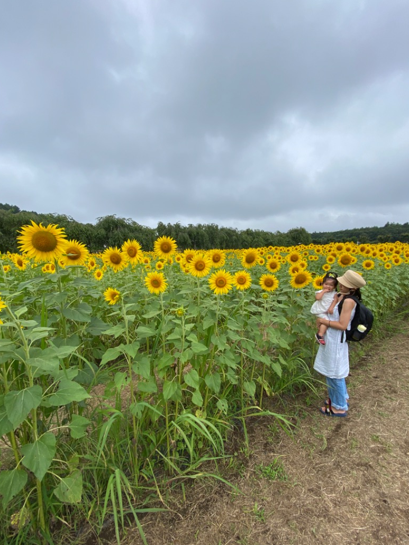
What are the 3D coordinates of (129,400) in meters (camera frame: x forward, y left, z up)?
(2.66, 0.80, -1.35)

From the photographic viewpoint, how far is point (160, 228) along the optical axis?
39494 mm

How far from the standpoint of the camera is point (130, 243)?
310 centimetres

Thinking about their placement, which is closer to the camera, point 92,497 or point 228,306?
point 92,497

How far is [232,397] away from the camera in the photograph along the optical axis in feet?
9.17

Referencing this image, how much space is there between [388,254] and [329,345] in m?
7.25

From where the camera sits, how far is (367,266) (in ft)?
20.2

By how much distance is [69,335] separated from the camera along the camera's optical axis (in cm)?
238

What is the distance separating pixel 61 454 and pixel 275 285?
2.68m

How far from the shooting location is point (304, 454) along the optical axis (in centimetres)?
234

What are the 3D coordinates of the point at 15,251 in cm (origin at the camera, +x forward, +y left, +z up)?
(3215, 2425, 273)

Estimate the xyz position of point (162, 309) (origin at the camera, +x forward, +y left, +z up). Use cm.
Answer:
(219, 37, -33)

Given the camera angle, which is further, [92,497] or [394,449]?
[394,449]

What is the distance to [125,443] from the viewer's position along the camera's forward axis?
6.78 ft

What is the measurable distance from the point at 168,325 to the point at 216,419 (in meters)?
0.94

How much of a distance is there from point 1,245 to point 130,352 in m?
36.3

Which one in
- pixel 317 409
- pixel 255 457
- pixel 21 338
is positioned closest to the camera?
pixel 21 338

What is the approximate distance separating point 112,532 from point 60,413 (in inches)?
48.2

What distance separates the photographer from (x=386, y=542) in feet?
5.45

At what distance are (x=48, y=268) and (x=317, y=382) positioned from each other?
160 inches

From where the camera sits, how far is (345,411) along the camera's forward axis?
2.88 meters

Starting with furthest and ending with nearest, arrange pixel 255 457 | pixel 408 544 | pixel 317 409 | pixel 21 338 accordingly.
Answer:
pixel 317 409 > pixel 255 457 > pixel 408 544 > pixel 21 338
